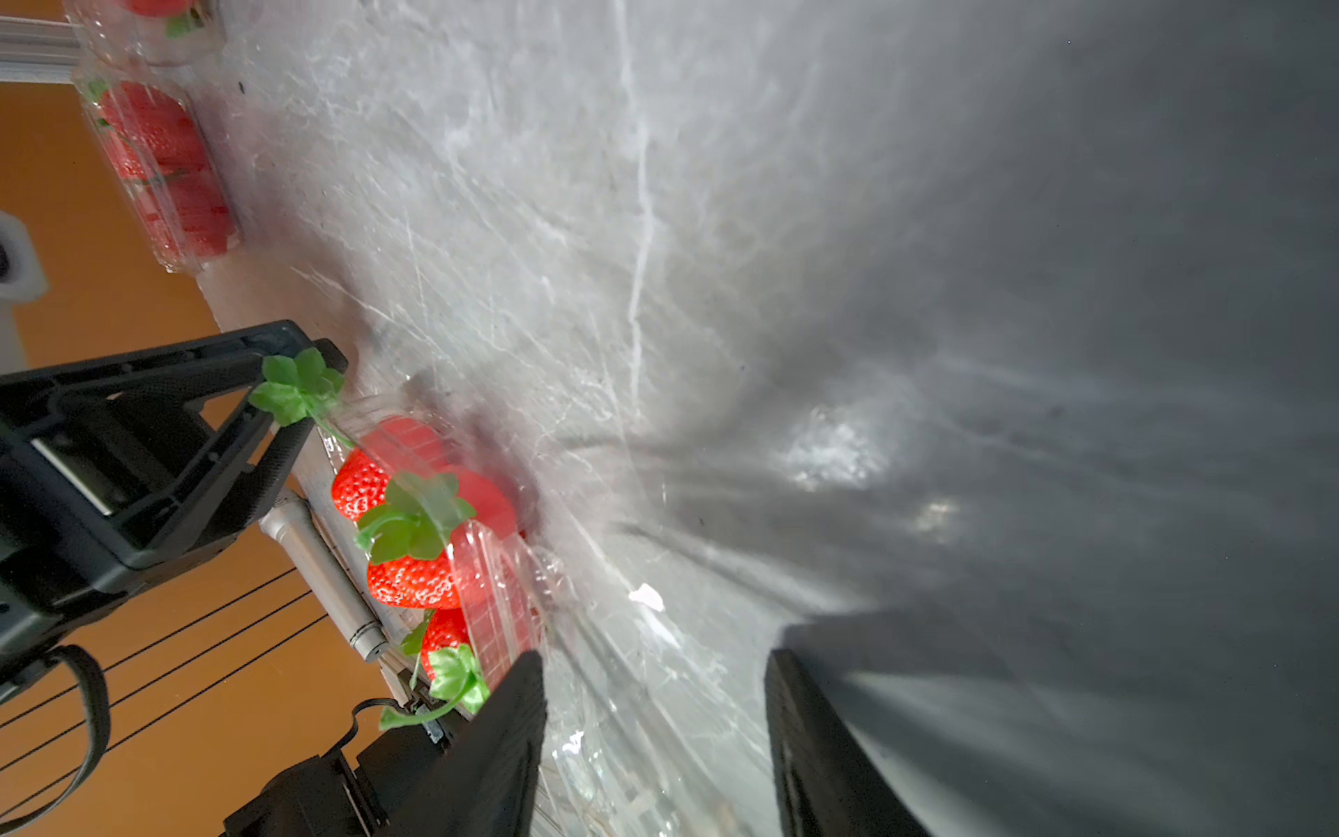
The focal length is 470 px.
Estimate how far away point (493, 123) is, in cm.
10.0
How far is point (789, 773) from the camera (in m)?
0.08
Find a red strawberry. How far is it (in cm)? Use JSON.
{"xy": [141, 111], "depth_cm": 25.5}
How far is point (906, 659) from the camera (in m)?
0.08
